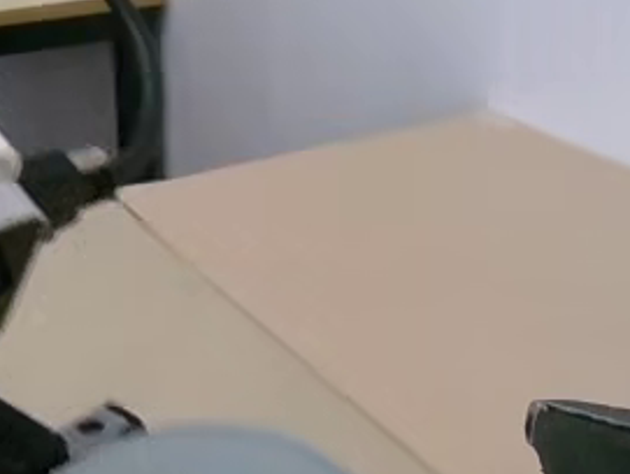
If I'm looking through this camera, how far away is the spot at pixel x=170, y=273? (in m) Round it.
Roughly 0.61 m.
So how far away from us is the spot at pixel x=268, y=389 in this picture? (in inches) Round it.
Roughly 20 in.
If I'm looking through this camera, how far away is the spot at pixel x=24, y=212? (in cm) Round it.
Roughly 15 cm.
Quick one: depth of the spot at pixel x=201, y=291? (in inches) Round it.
Roughly 23 in.
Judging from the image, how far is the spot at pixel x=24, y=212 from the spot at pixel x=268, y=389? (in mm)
Roughly 362 mm.
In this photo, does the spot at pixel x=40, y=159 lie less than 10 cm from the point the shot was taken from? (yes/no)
No.
